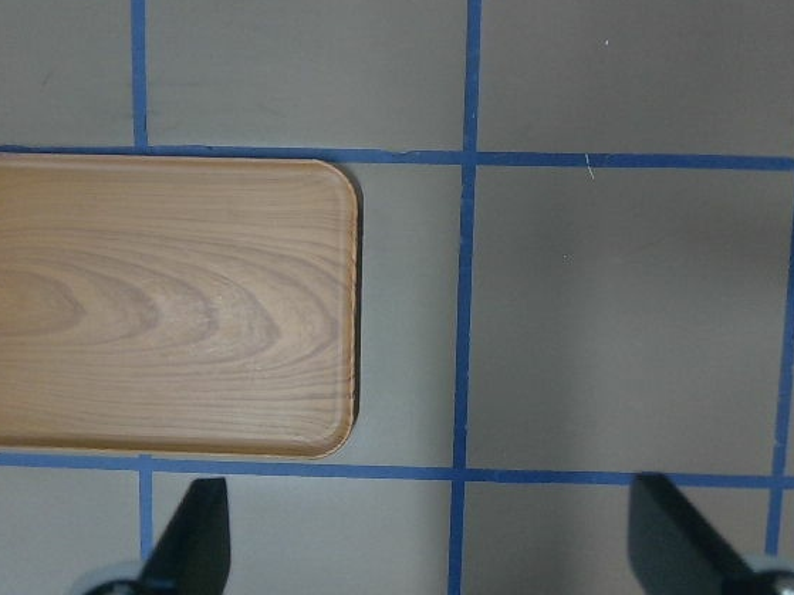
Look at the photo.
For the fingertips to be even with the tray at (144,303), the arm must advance 0.34 meters.
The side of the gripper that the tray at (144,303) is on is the left.
